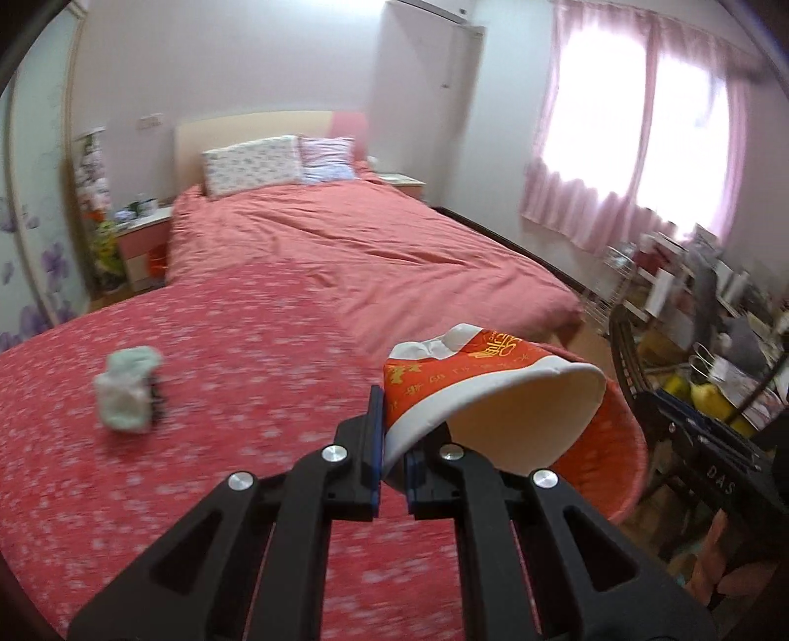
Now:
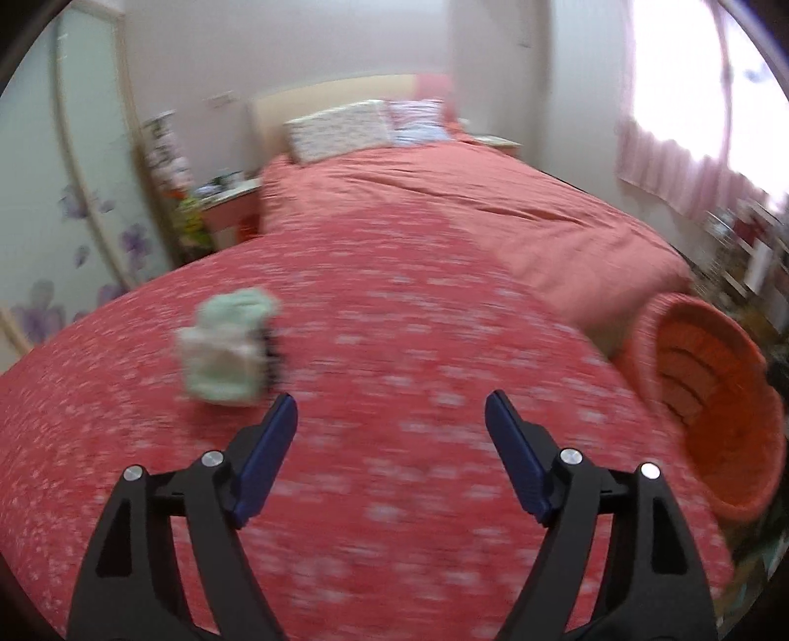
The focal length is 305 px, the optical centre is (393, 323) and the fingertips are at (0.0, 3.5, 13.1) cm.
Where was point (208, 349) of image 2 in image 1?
[115, 391]
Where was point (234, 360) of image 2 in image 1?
[132, 400]
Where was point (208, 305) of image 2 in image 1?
[115, 358]
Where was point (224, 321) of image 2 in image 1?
[125, 371]
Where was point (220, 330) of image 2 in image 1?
[123, 378]
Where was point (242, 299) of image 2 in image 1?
[137, 354]
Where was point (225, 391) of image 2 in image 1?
[126, 422]
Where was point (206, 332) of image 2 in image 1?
[114, 378]
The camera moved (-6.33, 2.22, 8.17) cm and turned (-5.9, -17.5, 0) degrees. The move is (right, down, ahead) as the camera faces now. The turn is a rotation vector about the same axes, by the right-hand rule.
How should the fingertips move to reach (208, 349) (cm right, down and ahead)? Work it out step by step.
Same point in image 1: (115, 391)
Lens distortion: too large to triangulate
Depth by eye ≈ 17.5 cm
Right of the camera ≈ -12.3 cm
Down from the camera ≈ 1.8 cm
From the fingertips = (right, down, depth) - fingertips = (-12.3, 1.8, 17.5) - (0.0, 3.5, 13.1) = (-12.3, -1.7, 4.4) cm
Is that point where the fingertips would close? no
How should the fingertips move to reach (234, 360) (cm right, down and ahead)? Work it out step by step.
Same point in image 1: (132, 400)
Lens distortion: too large to triangulate
Depth by eye ≈ 17.3 cm
Right of the camera ≈ -10.1 cm
Down from the camera ≈ 2.4 cm
From the fingertips = (right, down, depth) - fingertips = (-10.1, 2.4, 17.3) - (0.0, 3.5, 13.1) = (-10.1, -1.1, 4.2) cm
Is that point where the fingertips would close? no
